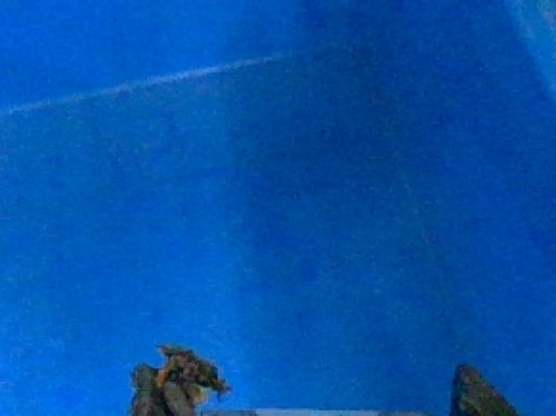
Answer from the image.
deeper of point (x=113, y=373) and point (x=249, y=130):
Point (x=249, y=130)
closer: point (x=222, y=338) or point (x=232, y=56):
Point (x=222, y=338)
range to point (x=339, y=41):
424 millimetres
camera range to point (x=346, y=119):
400 millimetres
camera range to point (x=77, y=81):
416 millimetres
Distance (point (x=222, y=338), point (x=113, y=373)):
52 millimetres
